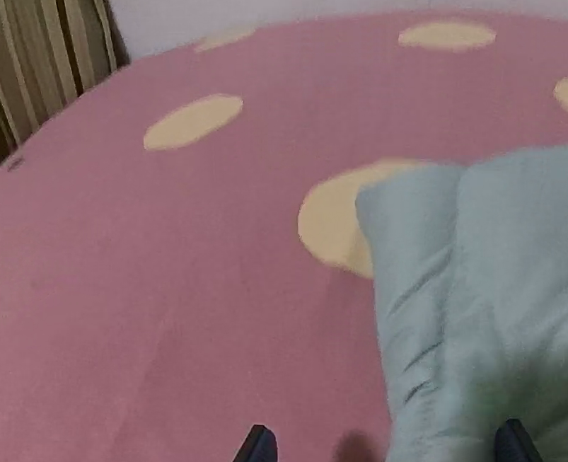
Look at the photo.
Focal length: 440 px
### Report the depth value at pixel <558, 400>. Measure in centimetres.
Looks like 9.5 centimetres.

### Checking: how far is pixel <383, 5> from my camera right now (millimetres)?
It's about 598 millimetres away.

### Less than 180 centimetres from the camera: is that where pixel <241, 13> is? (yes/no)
yes

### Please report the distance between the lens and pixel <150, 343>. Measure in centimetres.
Its depth is about 20.8 centimetres.

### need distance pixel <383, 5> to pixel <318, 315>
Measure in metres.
The distance is about 0.577 metres.

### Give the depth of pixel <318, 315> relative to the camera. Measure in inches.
7.5 inches from the camera.

